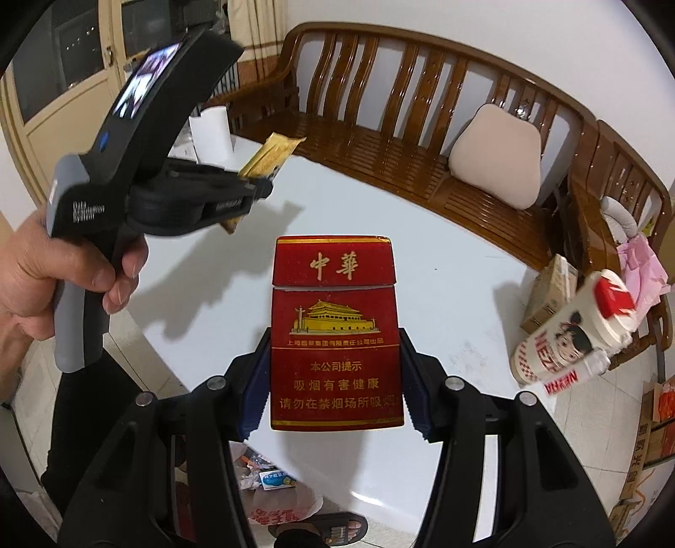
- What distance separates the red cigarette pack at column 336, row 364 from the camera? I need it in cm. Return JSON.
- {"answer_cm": 10.0}
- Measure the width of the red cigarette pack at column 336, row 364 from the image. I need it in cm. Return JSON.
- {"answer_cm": 5.3}
